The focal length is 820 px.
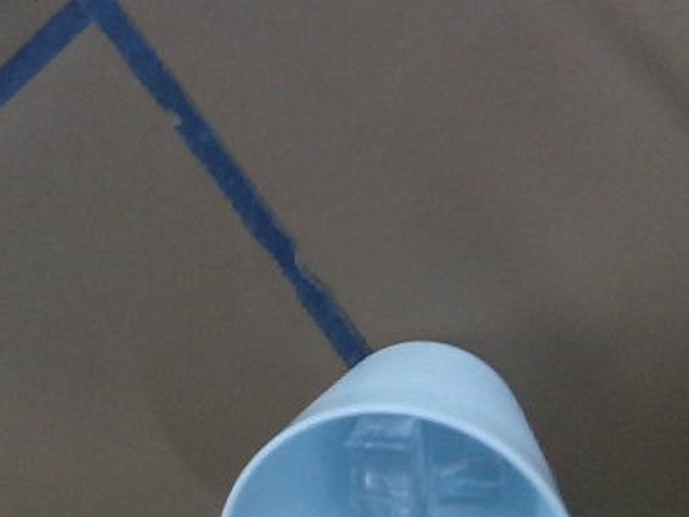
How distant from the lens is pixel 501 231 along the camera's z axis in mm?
235

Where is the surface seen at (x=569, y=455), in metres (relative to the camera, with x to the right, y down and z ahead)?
(0.064, 0.056, 0.243)

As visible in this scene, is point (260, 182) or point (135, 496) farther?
point (135, 496)

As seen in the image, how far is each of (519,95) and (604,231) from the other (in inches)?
1.74

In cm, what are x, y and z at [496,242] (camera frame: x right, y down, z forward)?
(4.3, -0.5, 23.6)

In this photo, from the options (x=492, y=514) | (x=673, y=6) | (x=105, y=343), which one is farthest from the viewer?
(x=105, y=343)

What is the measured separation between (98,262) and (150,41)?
72 millimetres

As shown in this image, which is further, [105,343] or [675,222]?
[105,343]

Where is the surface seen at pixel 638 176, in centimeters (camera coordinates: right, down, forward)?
(7.9, -2.2, 22.6)

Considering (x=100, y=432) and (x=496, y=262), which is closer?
(x=496, y=262)

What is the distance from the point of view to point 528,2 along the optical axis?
0.729ft

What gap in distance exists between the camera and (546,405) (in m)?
0.24

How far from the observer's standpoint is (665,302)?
9.08 inches

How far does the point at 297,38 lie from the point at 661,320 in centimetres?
12.9

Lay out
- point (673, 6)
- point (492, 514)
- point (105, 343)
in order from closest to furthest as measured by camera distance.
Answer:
point (673, 6) → point (492, 514) → point (105, 343)

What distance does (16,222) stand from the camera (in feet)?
0.86

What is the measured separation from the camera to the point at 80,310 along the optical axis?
0.865 feet

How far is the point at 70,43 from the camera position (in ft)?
0.81

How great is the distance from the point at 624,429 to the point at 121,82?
0.18 meters

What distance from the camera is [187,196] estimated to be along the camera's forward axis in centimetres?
25.0

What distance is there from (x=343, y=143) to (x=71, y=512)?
0.512 feet

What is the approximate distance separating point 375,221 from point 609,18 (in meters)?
0.08

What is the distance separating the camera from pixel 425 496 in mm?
245
